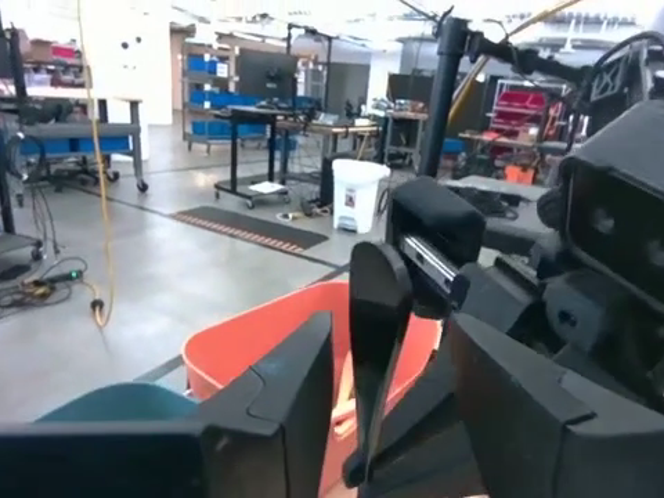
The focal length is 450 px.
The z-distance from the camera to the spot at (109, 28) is 4667 mm.
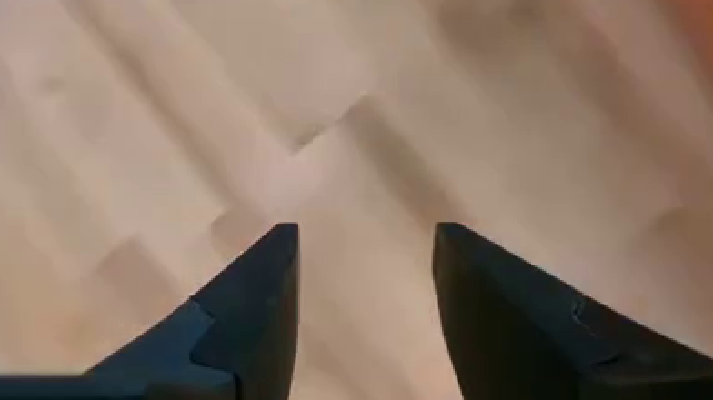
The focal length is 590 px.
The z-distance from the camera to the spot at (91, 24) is 286 mm.
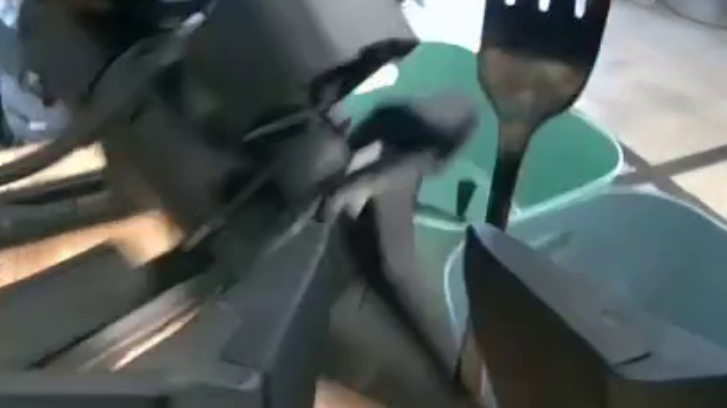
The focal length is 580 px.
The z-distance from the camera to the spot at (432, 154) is 222 mm.
